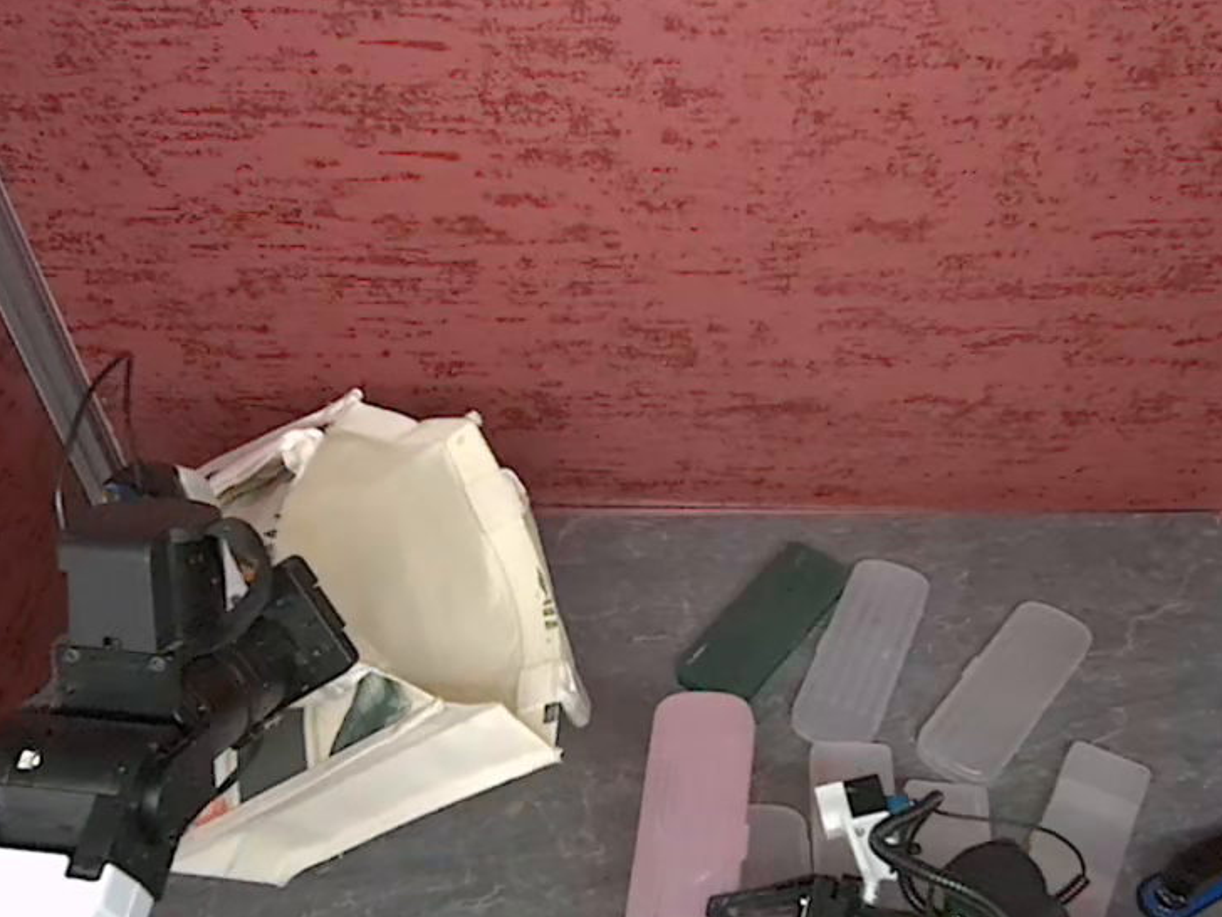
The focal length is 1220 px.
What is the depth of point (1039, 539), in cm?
122.5
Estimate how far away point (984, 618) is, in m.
1.146
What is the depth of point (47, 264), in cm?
104.4
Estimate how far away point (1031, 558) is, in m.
1.203
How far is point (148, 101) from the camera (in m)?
0.929
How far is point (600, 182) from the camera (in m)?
0.974
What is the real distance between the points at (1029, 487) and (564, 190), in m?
0.560
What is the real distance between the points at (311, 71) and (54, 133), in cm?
22.1
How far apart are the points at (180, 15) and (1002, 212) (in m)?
0.646
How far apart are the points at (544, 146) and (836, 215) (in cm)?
24.3
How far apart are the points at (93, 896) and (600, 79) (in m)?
0.703
